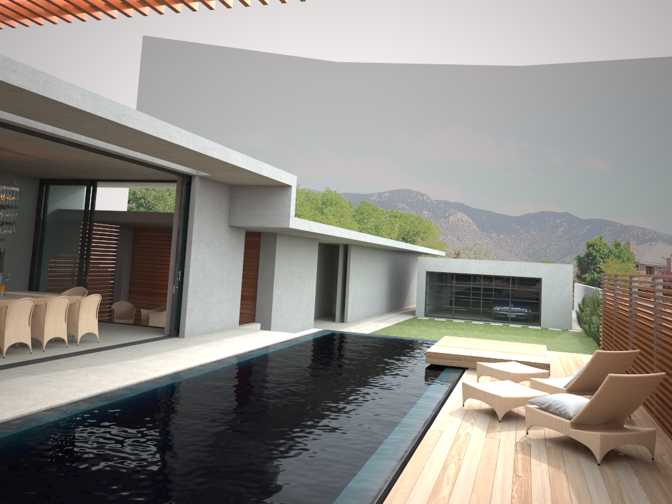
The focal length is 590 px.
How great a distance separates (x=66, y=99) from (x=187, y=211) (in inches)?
222

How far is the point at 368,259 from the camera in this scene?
2498 cm

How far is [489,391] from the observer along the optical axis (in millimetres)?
7008

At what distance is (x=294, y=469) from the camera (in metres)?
4.93

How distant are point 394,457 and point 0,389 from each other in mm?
4696

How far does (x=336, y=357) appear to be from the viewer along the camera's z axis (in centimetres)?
1057

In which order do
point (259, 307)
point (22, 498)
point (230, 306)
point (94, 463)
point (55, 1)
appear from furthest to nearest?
point (259, 307), point (230, 306), point (94, 463), point (22, 498), point (55, 1)

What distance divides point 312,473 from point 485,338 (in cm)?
1612

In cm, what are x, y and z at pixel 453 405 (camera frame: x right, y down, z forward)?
(145, 188, 740)

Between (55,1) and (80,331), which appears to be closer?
(55,1)

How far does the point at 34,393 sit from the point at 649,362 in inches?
295

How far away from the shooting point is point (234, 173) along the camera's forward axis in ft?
36.9

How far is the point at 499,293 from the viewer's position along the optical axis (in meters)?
26.6

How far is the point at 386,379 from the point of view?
28.9ft

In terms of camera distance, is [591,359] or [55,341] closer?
[591,359]

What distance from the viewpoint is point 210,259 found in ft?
41.2

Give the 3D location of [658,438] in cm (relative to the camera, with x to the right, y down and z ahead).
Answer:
(344, 198, 642)

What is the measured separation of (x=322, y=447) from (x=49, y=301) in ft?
19.5

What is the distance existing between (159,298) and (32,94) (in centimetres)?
1169

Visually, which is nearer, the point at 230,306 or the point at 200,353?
the point at 200,353

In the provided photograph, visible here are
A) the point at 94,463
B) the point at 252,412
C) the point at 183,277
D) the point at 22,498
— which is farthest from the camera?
the point at 183,277

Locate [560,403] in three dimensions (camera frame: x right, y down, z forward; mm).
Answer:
(2245, 1502, 5998)

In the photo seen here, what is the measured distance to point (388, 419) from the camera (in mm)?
6602
